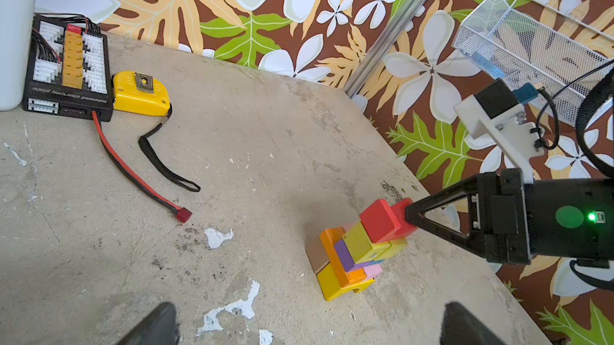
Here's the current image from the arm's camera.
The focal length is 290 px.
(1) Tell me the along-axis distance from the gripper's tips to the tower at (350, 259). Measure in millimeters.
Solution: 156mm
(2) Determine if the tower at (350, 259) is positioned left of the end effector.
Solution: no
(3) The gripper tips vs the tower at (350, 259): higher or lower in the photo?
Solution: lower
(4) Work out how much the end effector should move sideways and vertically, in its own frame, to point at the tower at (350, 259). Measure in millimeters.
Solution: right: 43mm, down: 130mm
